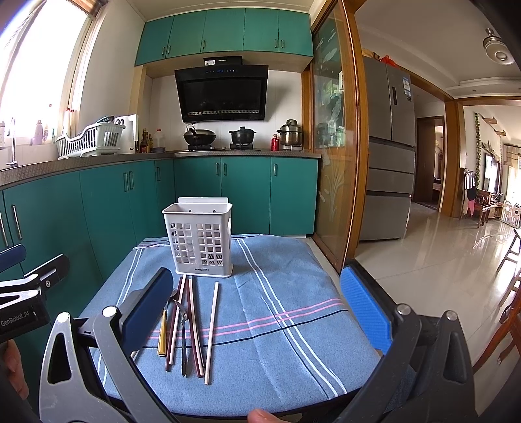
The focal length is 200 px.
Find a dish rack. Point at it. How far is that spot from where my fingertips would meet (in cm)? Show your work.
Where the fingertips would meet: at (259, 266), depth ≈ 12.9 cm
Dish rack: at (198, 224), depth ≈ 39.0 cm
Ahead = object depth - fingertip depth = 39.0 - 12.9 = 26.1 cm
Right of the fingertips ≈ -12.1 cm
Down from the fingertips ≈ -1.1 cm
Distance = √(ahead² + right² + down²) = √(26.1² + (-12.1)² + (-1.1)²) = 28.8 cm
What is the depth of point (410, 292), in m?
0.97
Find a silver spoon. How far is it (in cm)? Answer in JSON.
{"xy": [183, 315], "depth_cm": 29.5}
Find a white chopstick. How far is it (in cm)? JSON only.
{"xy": [216, 290], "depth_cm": 38.3}
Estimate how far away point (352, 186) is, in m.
1.14
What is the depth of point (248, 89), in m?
1.69
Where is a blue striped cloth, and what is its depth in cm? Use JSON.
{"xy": [290, 347], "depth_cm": 24.8}
